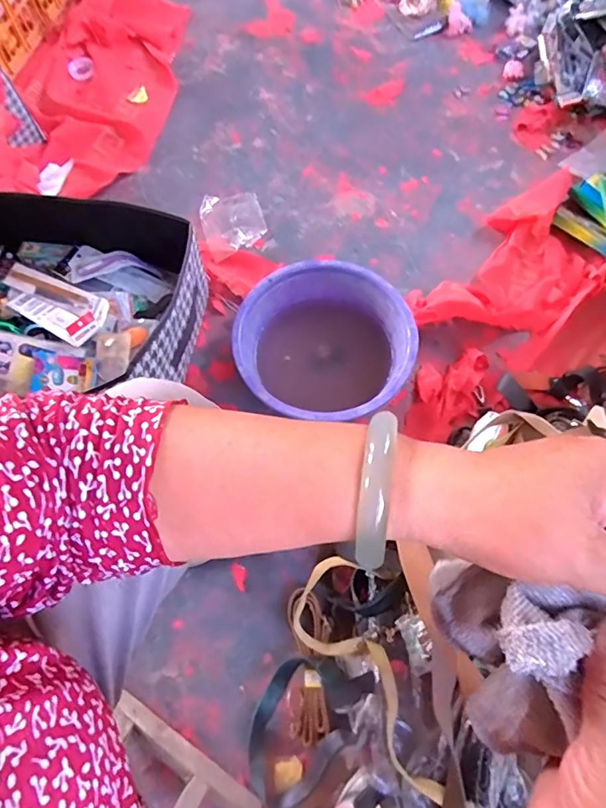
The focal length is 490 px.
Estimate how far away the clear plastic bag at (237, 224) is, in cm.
101.5
